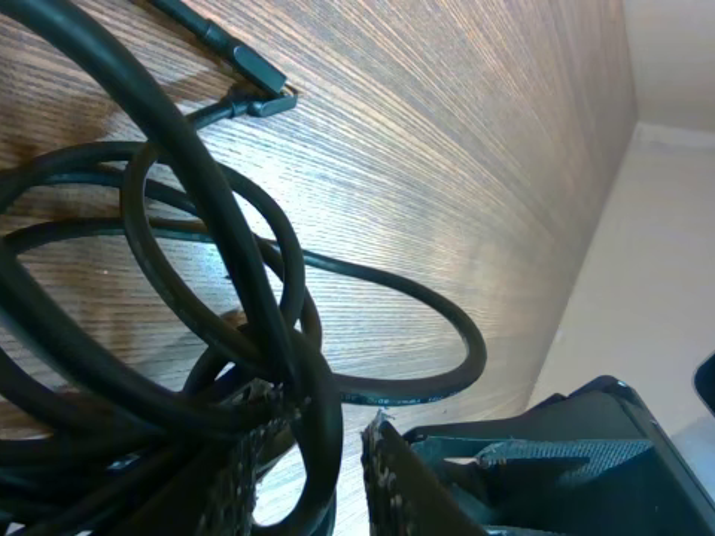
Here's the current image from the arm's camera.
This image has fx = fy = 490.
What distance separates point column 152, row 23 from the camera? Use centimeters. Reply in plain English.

Somewhere near 13.7 cm.

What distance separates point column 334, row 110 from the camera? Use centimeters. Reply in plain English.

Roughly 21.5 cm from the viewpoint.

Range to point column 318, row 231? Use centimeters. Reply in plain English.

Roughly 23.4 cm.

